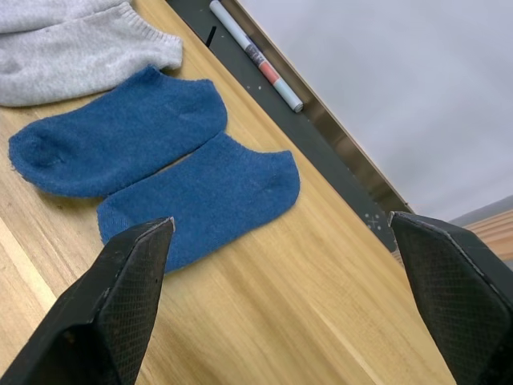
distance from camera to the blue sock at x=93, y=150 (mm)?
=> 229 mm
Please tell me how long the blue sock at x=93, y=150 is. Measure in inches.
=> 6.6 in
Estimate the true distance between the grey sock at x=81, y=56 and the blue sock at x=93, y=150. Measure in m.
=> 0.101 m
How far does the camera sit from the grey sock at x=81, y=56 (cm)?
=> 26.8 cm
